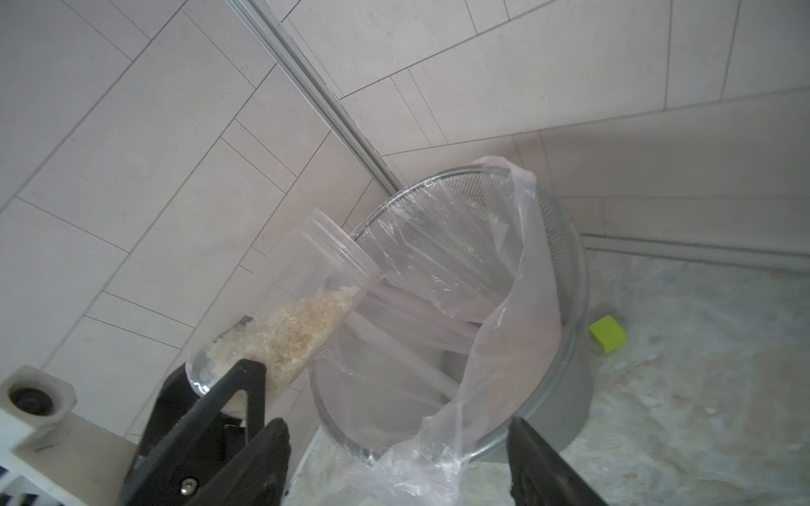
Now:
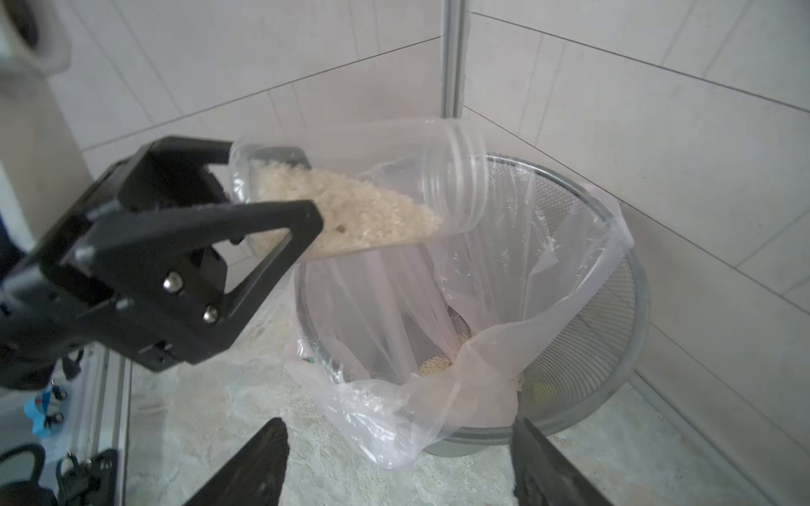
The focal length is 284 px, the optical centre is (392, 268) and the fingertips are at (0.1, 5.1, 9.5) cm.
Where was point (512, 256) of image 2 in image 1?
[475, 246]
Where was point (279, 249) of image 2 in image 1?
[246, 406]
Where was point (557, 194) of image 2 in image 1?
[467, 180]
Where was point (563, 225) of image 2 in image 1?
[489, 199]
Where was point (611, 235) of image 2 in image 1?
[515, 186]
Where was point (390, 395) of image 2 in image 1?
[408, 452]
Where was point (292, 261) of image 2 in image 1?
[262, 406]
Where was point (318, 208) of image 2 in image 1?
[253, 357]
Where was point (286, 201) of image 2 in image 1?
[228, 371]
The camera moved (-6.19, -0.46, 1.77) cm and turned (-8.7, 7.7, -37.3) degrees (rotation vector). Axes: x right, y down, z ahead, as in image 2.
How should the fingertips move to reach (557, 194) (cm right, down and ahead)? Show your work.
Same point in image 1: (467, 180)
Lens distortion: small
Corrected for the turn = (467, 180) rotated by (8.7, -7.7, 37.3) degrees = (484, 191)
Shift in x = 484 - 557 = -73 px
Pixels from centre = 484 - 392 = 92 px
Depth = (focal length × move right - pixels from centre × move ahead) / shift = (284 × (-6.19) - 92 × 1.77) / (-73) = (-1757.96 - 162.84) / (-73) = -1920.8 / (-73) = 26.3 cm
Right of the camera ≈ 15.3 cm
Down from the camera ≈ -6.4 cm
From the fingertips = (right, down, depth) - fingertips = (15.3, -6.4, 26.3) - (0.1, 5.1, 9.5) = (15.2, -11.5, 16.8) cm
Is that point where the fingertips would close? no
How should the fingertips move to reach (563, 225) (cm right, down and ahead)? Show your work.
Same point in image 1: (489, 199)
Lens distortion: small
Corrected for the turn = (489, 199) rotated by (8.7, -7.7, 37.3) degrees = (487, 220)
Shift in x = 487 - 563 = -76 px
Pixels from centre = 487 - 392 = 95 px
Depth = (focal length × move right - pixels from centre × move ahead) / shift = (284 × (-6.19) - 95 × 1.77) / (-76) = (-1757.96 - 168.15) / (-76) = -1926.11 / (-76) = 25.3 cm
Right of the camera ≈ 15.3 cm
Down from the camera ≈ -3.6 cm
From the fingertips = (right, down, depth) - fingertips = (15.3, -3.6, 25.3) - (0.1, 5.1, 9.5) = (15.2, -8.7, 15.8) cm
Is that point where the fingertips would close? no
